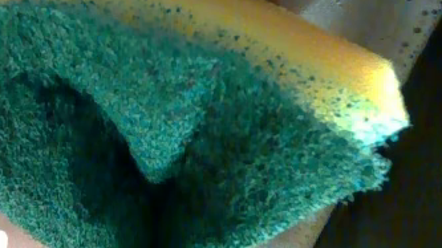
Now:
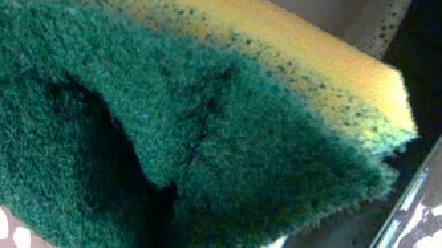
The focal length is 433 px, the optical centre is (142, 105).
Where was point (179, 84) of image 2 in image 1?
moved
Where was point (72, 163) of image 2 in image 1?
moved
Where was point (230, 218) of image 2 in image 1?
on the gripper
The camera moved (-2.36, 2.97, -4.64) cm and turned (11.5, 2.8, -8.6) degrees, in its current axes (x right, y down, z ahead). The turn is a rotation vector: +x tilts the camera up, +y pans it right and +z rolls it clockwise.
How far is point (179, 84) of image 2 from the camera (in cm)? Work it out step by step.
Match in image 1: it moved, so can't triangulate
Depth by eye ≈ 6.8 cm
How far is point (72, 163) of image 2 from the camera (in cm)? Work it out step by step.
Match in image 1: it moved, so can't triangulate
Depth by eye ≈ 7.7 cm
